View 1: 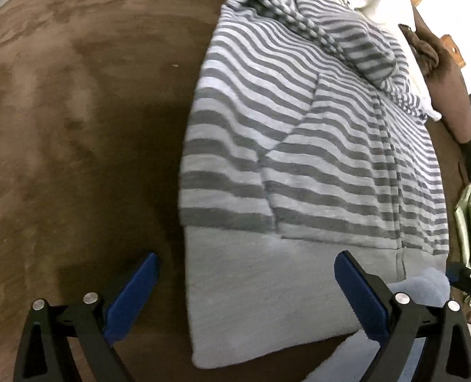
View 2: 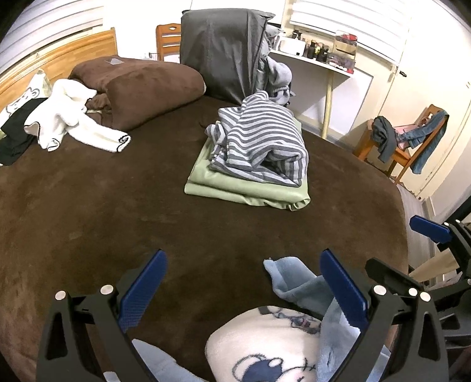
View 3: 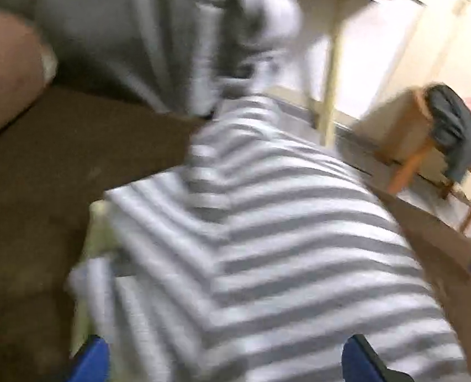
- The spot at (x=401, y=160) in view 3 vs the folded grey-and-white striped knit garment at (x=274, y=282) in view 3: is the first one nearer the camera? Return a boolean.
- False
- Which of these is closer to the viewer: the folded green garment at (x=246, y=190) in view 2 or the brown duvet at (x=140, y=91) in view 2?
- The folded green garment.
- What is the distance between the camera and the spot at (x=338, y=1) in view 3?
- Roughly 100.1 centimetres.
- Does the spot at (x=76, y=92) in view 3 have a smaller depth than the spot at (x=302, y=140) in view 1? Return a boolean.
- False
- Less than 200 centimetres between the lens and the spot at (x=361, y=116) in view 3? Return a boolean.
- True
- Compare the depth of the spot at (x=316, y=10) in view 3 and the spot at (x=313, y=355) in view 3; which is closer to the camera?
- The spot at (x=313, y=355) in view 3.
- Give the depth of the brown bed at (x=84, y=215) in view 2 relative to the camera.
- Roughly 35.9 centimetres.
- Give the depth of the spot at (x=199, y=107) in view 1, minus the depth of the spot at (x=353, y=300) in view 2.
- 5.0 centimetres.
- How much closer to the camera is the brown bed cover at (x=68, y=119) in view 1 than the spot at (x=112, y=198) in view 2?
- 30.7 centimetres.
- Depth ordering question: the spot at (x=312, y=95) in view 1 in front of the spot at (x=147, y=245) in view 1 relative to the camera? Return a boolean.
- False
